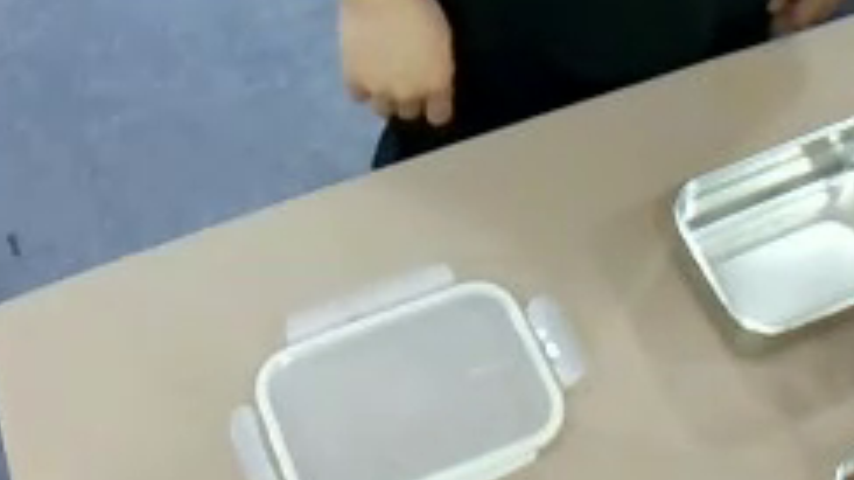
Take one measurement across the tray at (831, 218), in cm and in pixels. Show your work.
Actual size ≈ 12.4 cm
Edge pixels: (787, 143), (850, 307)
Size in pixels = √((850 − 787)² + (307 − 143)²) = 176 px
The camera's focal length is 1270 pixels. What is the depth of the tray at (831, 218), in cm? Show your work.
Distance from the camera = focal length × actual size / size in pixels = 1270 × 12.4 / 176 = 89.5 cm
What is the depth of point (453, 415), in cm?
82.7
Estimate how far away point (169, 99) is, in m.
2.081
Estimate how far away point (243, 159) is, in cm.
201.1
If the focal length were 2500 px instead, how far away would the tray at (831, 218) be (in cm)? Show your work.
Distance from the camera = focal length × actual size / size in pixels = 2500 × 12.4 / 176 = 176.1 cm
